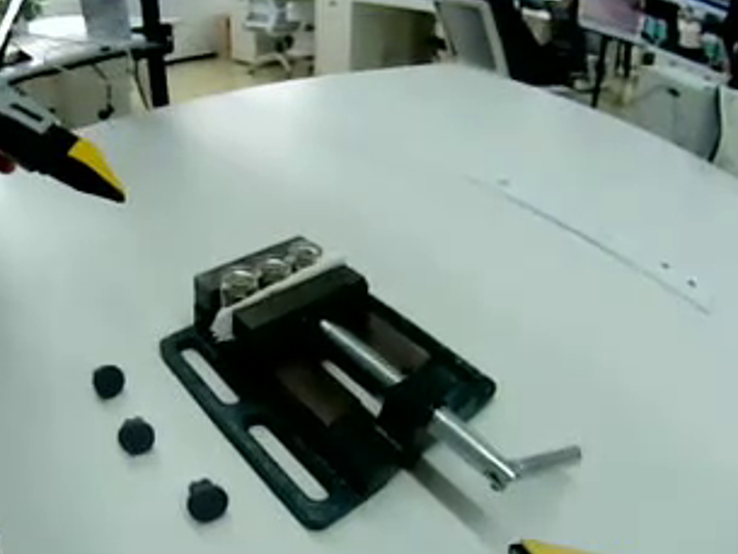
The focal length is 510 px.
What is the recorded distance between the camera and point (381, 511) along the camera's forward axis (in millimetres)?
220

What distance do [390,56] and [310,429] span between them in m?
3.64

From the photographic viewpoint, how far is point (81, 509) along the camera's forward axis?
0.19 m

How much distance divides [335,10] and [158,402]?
136.35 inches

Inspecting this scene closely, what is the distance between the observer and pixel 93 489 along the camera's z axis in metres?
0.20

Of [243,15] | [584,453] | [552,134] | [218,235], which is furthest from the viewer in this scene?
[243,15]

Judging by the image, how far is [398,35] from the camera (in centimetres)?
341.9

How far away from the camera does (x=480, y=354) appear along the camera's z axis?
0.32 m

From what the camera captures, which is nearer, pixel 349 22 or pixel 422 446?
pixel 422 446

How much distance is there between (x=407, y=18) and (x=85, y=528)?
379.9 cm

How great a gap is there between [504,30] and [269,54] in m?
2.39

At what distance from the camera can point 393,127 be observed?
673 millimetres

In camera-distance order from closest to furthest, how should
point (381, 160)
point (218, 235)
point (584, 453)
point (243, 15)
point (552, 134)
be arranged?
1. point (584, 453)
2. point (218, 235)
3. point (381, 160)
4. point (552, 134)
5. point (243, 15)

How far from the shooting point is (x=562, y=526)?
220 mm

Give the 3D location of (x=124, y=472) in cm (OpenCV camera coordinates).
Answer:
(-11.4, 9.6, 21.5)

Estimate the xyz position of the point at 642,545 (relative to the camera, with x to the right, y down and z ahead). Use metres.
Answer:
(0.149, 0.128, 0.210)

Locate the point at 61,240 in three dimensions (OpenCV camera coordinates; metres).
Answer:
(-0.258, -0.034, 0.381)

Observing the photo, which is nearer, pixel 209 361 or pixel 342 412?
pixel 342 412

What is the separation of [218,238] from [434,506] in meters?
0.27

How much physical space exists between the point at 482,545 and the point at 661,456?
0.13 metres

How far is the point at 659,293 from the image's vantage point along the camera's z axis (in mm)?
399

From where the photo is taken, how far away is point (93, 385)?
0.25m

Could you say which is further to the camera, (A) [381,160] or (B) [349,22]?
(B) [349,22]
